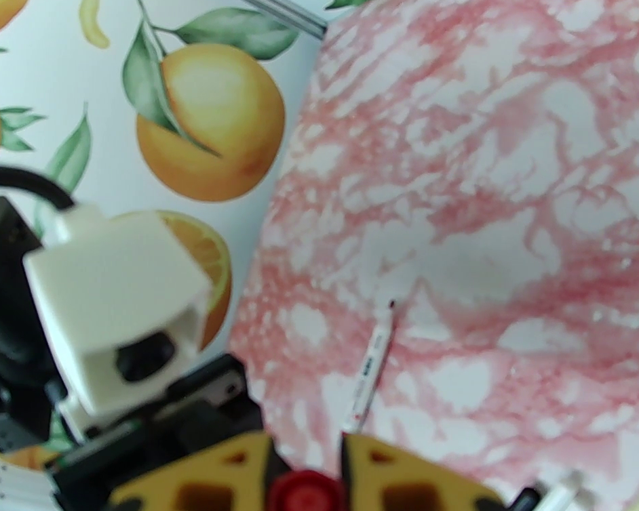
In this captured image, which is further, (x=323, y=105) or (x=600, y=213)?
(x=323, y=105)

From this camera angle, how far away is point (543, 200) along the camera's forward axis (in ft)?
0.97

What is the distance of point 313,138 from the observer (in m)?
0.64

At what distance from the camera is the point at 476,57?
1.284 feet

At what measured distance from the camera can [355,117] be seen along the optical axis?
555 millimetres

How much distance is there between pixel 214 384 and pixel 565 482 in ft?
0.68

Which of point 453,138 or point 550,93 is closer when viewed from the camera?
point 550,93

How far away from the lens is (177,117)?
0.70m

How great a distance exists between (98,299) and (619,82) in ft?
1.10

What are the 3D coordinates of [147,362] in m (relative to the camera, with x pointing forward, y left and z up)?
(0.111, 0.045, -0.029)

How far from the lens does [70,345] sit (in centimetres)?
8.5

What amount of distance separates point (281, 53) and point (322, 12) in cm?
11.0

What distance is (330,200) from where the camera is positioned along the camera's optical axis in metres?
0.55

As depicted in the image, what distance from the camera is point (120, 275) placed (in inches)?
3.91

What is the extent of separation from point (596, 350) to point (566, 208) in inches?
3.99

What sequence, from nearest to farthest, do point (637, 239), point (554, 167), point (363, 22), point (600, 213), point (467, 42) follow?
1. point (637, 239)
2. point (600, 213)
3. point (554, 167)
4. point (467, 42)
5. point (363, 22)

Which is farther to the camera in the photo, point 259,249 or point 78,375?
point 259,249

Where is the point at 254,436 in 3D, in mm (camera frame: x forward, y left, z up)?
(86, 13, -37)

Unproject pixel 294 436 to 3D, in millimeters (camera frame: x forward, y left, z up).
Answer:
(468, 27, -199)

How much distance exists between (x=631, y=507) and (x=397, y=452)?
0.21m

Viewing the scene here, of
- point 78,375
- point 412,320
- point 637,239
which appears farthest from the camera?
point 412,320

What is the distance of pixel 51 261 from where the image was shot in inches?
3.70

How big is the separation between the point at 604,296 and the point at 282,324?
1.293 ft
